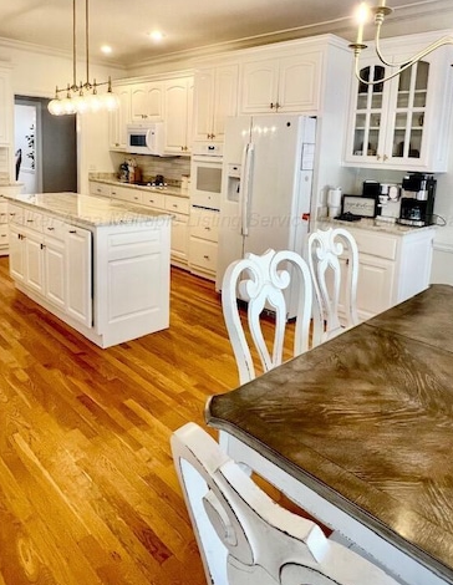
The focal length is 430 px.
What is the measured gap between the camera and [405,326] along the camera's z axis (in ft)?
5.43

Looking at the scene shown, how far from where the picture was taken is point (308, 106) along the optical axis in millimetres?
3323

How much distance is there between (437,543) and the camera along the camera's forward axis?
0.79m

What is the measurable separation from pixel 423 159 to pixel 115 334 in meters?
2.61

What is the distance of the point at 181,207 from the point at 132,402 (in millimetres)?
2858

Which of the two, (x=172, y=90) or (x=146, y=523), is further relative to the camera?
(x=172, y=90)

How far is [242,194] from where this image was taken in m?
3.77

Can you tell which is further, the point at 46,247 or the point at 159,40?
the point at 159,40

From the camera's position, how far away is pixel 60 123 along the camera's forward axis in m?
6.65

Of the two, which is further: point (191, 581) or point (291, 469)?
point (191, 581)

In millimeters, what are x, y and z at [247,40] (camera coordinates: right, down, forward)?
(223, -2757, 4284)

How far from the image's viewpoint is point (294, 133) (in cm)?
331

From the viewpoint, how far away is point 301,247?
11.7 ft

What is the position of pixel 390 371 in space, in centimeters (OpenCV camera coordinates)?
(50, 22, 134)

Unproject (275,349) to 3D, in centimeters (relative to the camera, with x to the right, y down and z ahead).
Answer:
(19, 19, 168)

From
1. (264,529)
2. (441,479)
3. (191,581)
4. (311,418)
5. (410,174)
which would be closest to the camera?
(264,529)

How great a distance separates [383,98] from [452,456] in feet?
9.92

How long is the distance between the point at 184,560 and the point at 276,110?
3.18 meters

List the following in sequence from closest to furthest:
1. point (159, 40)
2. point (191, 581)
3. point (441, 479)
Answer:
point (441, 479) → point (191, 581) → point (159, 40)

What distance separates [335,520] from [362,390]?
1.35 feet

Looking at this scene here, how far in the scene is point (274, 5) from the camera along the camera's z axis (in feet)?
10.7

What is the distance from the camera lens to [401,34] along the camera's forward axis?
328 centimetres

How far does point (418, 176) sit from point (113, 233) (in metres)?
2.39
